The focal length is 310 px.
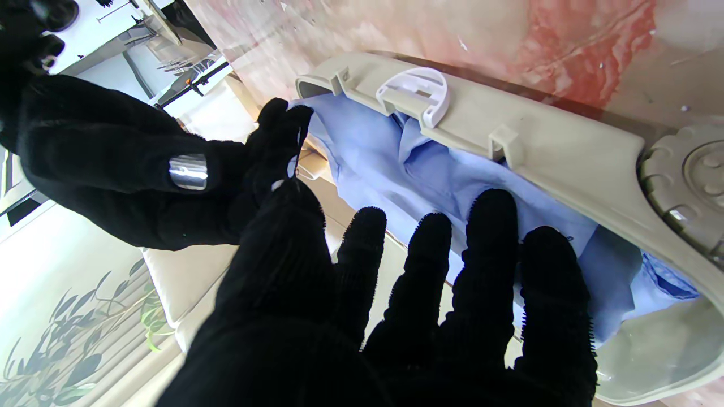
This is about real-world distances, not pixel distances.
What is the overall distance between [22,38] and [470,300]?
227 millimetres

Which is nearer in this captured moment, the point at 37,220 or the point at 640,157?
the point at 640,157

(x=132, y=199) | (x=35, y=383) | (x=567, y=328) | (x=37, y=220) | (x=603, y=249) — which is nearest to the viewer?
(x=567, y=328)

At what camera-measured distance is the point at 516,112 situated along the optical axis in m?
0.124

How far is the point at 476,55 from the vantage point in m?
0.173

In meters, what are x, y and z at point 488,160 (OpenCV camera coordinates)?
(0.046, -0.018, 0.117)

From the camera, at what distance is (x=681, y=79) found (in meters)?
0.113

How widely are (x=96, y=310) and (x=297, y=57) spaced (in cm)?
53.2

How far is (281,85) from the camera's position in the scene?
1.629 ft

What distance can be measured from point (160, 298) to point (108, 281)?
145mm

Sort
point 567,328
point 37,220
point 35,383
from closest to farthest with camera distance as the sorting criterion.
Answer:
1. point 567,328
2. point 35,383
3. point 37,220

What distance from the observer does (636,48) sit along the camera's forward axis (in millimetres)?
116

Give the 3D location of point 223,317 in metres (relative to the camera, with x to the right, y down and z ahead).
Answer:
(-0.026, 0.020, 0.056)

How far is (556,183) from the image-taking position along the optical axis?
0.105m

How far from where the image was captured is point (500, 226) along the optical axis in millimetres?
114

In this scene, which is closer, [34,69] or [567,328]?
[567,328]

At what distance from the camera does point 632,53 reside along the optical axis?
0.389 ft

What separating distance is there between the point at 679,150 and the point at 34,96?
9.88 inches

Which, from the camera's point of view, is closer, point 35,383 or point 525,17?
point 525,17

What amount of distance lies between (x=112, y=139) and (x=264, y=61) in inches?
16.69

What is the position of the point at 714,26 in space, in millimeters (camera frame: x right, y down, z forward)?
(113, -59, 96)

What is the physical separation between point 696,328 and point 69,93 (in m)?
0.305

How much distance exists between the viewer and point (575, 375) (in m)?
0.087
